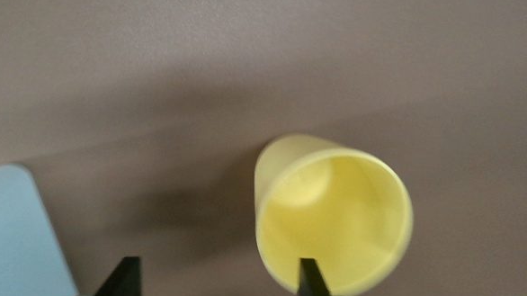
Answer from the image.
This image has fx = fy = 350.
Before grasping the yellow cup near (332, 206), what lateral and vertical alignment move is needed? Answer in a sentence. In the wrist camera view, aligning the jaws with the yellow cup near (332, 206) takes a move of 7.1 centimeters right and 1.0 centimeters up.
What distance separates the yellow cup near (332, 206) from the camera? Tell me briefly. The depth of the yellow cup near (332, 206) is 23.6 centimeters.
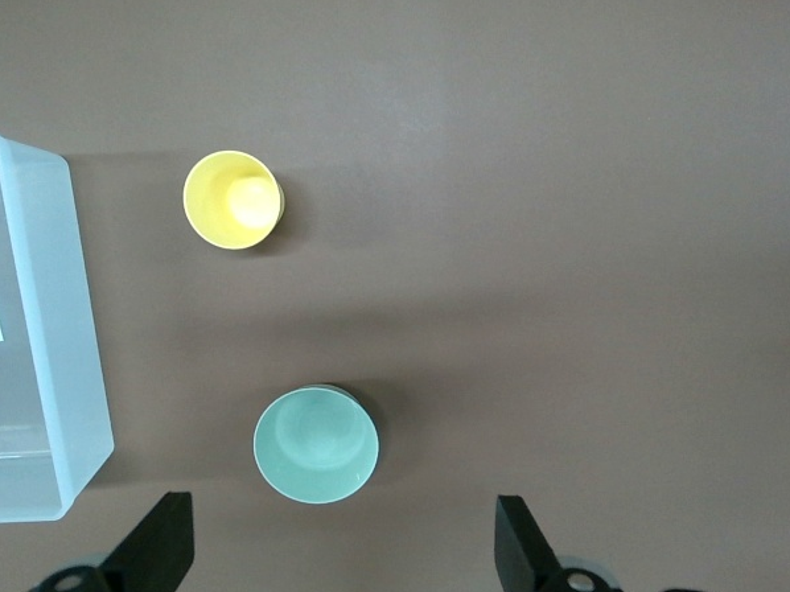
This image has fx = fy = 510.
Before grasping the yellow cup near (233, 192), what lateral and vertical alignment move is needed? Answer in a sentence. In the wrist camera view, aligning the jaws with the yellow cup near (233, 192) takes a move of 12.6 centimeters left and 14.4 centimeters up.
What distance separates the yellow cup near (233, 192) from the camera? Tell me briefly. The depth of the yellow cup near (233, 192) is 47.6 centimeters.
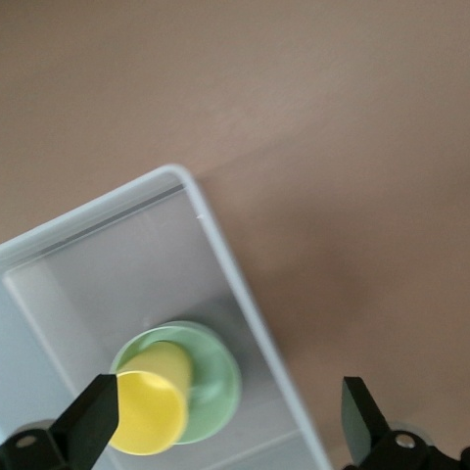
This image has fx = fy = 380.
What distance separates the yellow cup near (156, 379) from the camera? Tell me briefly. The depth of the yellow cup near (156, 379) is 29.8 centimeters.
